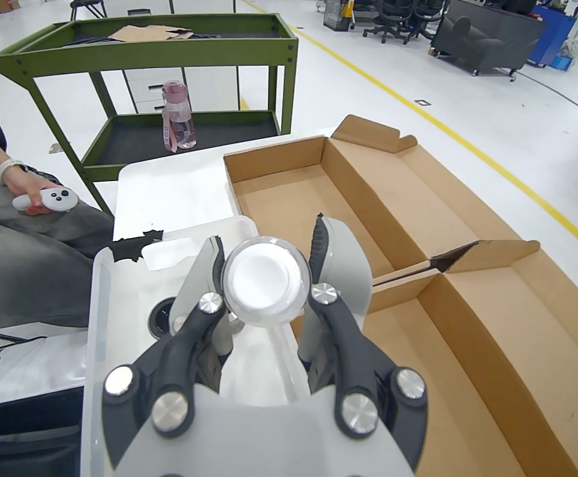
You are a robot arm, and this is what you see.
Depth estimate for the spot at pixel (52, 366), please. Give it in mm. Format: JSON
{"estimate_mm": 493}
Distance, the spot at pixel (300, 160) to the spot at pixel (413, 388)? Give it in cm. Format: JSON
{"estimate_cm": 50.3}
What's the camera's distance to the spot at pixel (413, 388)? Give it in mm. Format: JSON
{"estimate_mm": 68}
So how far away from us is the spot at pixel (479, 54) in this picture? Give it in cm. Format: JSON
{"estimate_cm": 257.6}
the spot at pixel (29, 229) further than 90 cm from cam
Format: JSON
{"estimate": false}
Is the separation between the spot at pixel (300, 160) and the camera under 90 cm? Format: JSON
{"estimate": true}
